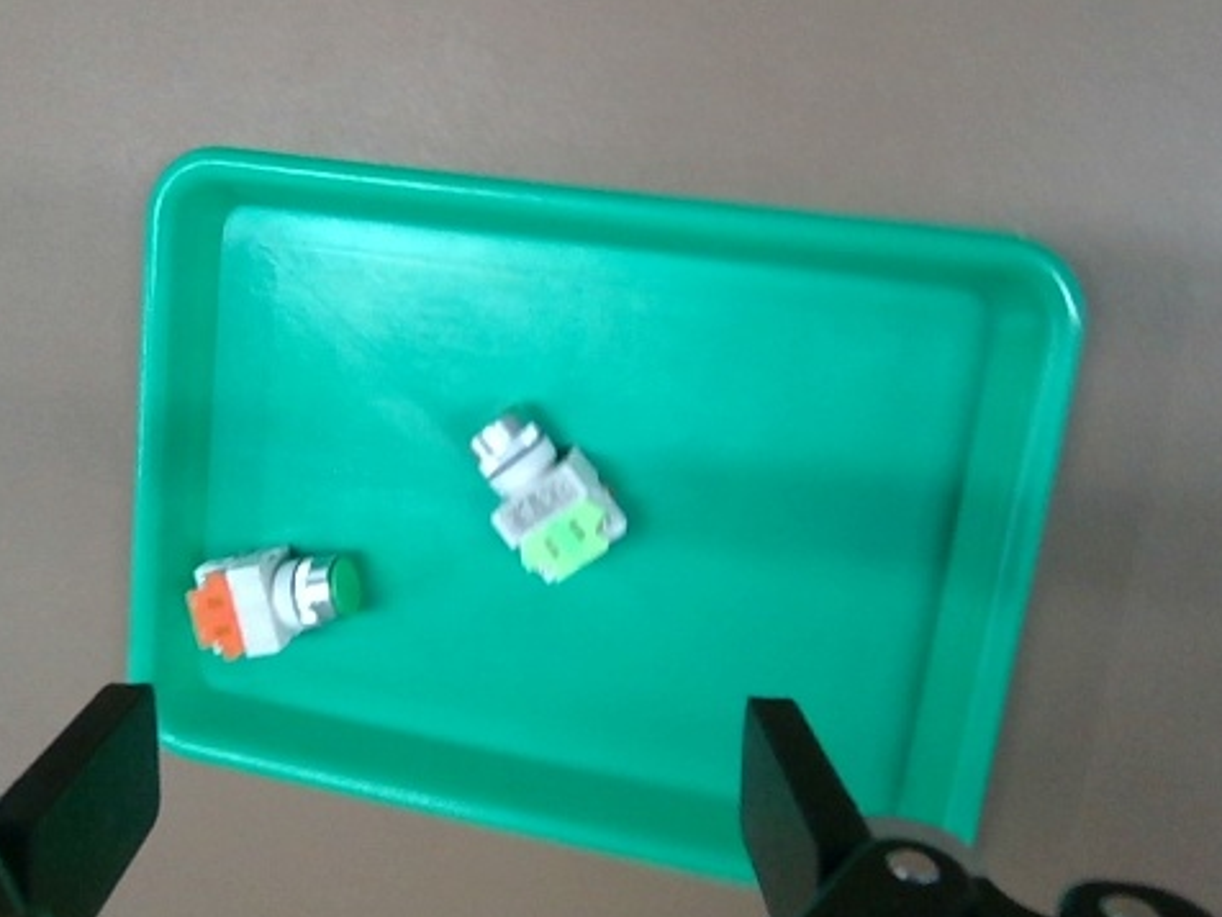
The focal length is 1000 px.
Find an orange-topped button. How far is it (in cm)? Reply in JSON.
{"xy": [270, 602], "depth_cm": 39.3}
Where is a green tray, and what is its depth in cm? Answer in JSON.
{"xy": [1020, 520], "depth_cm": 33.9}
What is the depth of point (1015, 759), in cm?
37.6
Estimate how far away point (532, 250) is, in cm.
37.9
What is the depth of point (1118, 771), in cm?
37.0
